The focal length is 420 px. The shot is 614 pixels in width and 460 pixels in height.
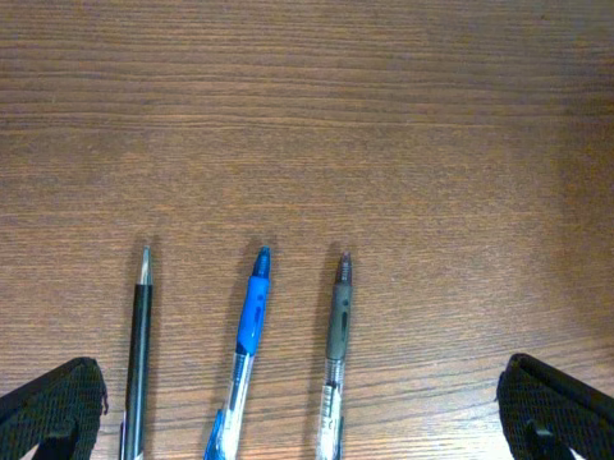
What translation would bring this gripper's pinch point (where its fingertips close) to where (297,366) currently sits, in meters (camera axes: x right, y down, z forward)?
(-0.004, 0.041, 0.132)

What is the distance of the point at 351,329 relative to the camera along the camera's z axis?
232mm

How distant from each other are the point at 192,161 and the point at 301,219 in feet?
0.225

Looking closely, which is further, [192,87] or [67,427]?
[192,87]

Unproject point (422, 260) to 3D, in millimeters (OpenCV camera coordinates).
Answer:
(67, 17, 239)

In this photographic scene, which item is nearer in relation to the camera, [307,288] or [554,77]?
[307,288]

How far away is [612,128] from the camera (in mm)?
256

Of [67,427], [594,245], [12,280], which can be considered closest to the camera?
[67,427]

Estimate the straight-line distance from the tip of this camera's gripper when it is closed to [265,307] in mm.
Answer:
128

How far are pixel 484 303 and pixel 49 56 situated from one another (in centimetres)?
28.3

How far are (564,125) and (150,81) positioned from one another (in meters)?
0.248

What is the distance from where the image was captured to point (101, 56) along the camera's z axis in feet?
0.761

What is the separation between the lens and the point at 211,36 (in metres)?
0.238

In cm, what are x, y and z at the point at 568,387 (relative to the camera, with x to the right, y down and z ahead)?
(5.0, 3.0, 7.8)

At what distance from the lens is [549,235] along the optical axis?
0.247 m

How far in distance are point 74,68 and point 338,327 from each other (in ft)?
0.671

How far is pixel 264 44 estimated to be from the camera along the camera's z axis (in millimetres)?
241

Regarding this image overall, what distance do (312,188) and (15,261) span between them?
16.4 centimetres

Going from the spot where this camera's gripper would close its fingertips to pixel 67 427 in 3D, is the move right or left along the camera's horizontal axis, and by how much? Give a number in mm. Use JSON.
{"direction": "left", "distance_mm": 47}

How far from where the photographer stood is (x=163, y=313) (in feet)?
0.732

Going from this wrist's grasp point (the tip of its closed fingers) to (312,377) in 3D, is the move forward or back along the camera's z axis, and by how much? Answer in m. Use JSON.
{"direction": "forward", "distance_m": 0.132}

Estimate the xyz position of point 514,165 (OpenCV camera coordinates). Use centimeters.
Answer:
(12.5, -3.9, 24.8)

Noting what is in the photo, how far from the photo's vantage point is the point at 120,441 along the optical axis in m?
0.212

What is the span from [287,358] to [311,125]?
13.2 centimetres

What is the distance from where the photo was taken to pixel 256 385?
22.5 cm

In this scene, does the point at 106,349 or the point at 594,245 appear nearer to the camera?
the point at 106,349

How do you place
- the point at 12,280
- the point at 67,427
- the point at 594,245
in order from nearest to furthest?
the point at 67,427
the point at 12,280
the point at 594,245
